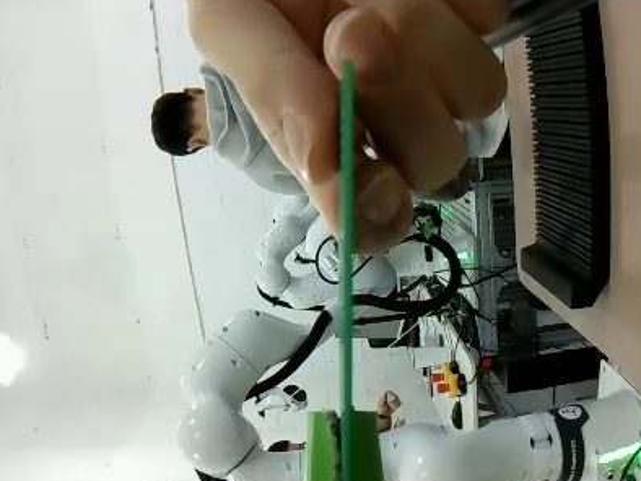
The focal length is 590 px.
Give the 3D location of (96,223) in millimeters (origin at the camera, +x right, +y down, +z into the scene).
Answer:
(-2008, -174, 5011)

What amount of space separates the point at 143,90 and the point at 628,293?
4.716 m

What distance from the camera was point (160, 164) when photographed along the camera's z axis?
4.924 m

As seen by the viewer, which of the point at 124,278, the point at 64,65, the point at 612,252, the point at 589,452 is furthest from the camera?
the point at 124,278

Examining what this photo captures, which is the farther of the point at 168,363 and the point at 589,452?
the point at 168,363

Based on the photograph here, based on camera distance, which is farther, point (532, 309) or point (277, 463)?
point (532, 309)

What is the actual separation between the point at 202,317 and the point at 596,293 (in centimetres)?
503.0

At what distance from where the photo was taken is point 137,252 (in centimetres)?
514.1

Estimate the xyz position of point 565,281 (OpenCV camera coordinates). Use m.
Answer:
(0.288, 0.046, 0.647)

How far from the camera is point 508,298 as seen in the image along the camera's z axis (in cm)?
207.4

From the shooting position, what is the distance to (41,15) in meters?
4.397

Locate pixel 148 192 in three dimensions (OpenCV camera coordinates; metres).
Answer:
(-1.504, -0.433, 4.991)

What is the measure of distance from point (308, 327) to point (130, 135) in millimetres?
4301

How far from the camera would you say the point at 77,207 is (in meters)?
4.947

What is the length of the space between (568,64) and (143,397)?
5395 millimetres

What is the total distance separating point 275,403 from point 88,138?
10.814ft

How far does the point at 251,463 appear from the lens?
32.62 inches

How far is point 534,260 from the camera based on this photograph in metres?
0.745

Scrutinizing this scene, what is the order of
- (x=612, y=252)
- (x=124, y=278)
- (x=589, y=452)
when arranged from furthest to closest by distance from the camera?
1. (x=124, y=278)
2. (x=589, y=452)
3. (x=612, y=252)

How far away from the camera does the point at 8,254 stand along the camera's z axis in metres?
4.965

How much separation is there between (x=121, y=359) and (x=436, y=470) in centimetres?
518.3

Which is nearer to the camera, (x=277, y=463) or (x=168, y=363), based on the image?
(x=277, y=463)

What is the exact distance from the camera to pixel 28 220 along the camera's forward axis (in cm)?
491.1
